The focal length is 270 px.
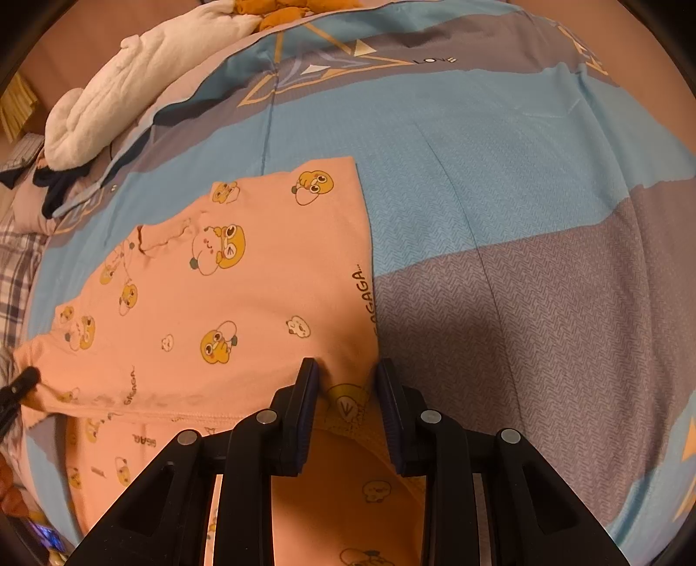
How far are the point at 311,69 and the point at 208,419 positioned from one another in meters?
0.444

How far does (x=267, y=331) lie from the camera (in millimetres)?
132

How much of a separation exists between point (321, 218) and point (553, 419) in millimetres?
162

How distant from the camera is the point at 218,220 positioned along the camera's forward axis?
0.571 ft

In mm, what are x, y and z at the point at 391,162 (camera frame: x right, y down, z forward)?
(31, -95, 167)

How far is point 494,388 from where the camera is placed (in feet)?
0.335

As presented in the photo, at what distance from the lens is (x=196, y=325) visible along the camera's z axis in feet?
0.480

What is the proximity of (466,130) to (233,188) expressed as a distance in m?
0.189

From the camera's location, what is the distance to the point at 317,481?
0.327ft

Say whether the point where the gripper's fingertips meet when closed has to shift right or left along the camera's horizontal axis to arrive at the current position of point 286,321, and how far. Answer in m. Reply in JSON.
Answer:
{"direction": "left", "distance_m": 0.031}

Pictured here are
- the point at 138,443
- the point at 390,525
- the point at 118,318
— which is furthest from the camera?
the point at 118,318

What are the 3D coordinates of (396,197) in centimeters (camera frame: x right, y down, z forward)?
(2.9, -6.2, 15.3)

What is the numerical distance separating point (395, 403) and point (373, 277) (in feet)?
0.229

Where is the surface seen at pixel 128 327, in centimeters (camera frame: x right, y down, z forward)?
(-17.7, 2.2, 16.4)

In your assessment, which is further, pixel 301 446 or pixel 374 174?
pixel 374 174

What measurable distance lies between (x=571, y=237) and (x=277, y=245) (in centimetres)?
17.8

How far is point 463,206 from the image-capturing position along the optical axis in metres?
0.140

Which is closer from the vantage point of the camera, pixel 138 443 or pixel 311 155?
pixel 138 443

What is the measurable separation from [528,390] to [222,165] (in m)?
0.295

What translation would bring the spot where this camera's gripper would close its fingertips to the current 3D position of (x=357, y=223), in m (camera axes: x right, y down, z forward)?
(0.005, -0.079, 0.015)

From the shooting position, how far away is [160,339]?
15.1 centimetres

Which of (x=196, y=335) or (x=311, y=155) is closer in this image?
(x=196, y=335)

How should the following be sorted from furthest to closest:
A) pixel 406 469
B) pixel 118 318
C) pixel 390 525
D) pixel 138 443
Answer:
pixel 118 318 > pixel 138 443 > pixel 390 525 > pixel 406 469

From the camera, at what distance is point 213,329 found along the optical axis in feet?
0.466

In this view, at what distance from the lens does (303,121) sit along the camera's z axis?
21.8cm

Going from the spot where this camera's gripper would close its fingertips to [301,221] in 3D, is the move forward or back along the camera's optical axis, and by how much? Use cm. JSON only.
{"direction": "forward", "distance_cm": 2.3}

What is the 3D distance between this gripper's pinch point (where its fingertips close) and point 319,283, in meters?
0.047
